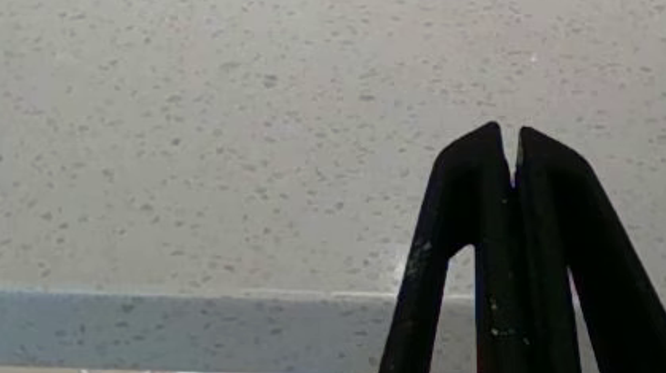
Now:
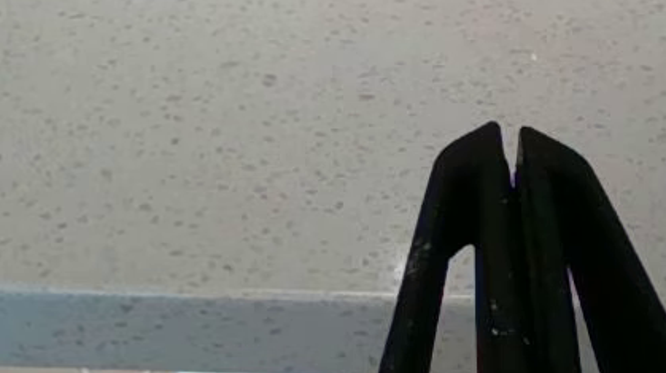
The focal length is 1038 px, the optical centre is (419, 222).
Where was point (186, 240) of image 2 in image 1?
[187, 240]
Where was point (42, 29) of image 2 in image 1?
[43, 30]
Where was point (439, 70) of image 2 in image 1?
[439, 71]
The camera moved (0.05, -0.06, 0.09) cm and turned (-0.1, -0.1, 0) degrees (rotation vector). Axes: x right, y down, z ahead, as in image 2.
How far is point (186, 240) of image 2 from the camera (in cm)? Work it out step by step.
In image 1: (187, 240)
Lens distortion: small
With the camera's turn undone = (187, 240) rotated by (0.1, 0.1, 0) degrees = (189, 238)
Shift in x = 189 - 186 = 3 px, too small to triangulate
Depth by eye ~ 34.0 cm
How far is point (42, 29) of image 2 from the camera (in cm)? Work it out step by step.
In image 1: (43, 30)
Lens distortion: small
With the camera's turn undone = (43, 30) rotated by (0.1, 0.1, 0) degrees = (45, 28)
Shift in x = 45 - 42 = 3 px, too small to triangulate
Depth by eye ~ 43.3 cm
